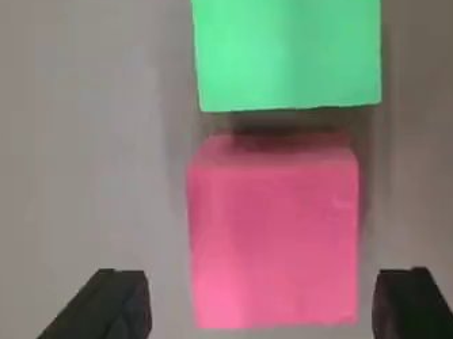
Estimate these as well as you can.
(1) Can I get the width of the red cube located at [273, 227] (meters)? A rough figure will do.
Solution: approx. 0.06 meters
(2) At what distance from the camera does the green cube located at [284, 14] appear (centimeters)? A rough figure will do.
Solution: approx. 17 centimeters
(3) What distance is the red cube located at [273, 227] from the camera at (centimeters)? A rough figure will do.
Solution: approx. 18 centimeters
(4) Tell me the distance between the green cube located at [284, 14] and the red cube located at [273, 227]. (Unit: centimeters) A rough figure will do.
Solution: approx. 7 centimeters
